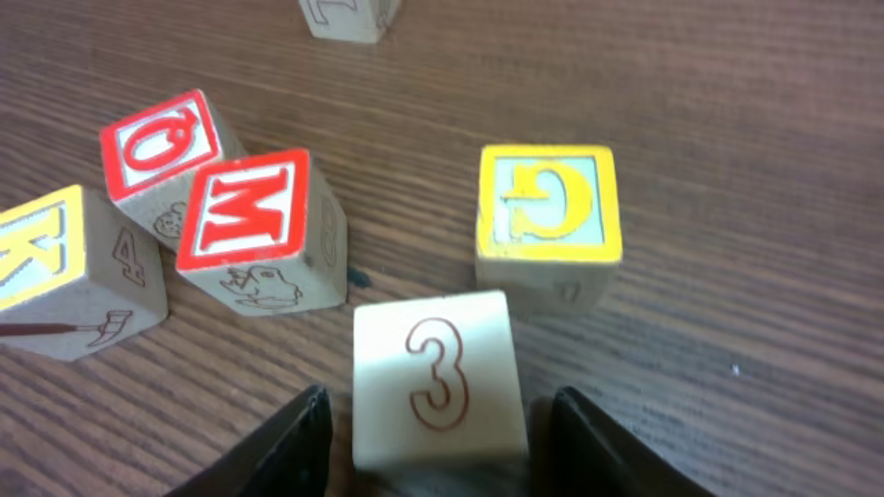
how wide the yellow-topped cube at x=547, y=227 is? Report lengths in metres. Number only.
0.029
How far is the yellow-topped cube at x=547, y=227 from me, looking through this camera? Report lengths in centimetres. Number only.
9.3
